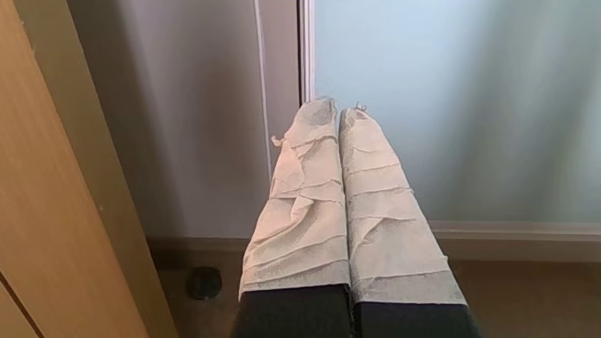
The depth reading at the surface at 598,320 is 85 centimetres.
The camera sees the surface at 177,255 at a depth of 93 centimetres.
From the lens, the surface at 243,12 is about 59 centimetres away.
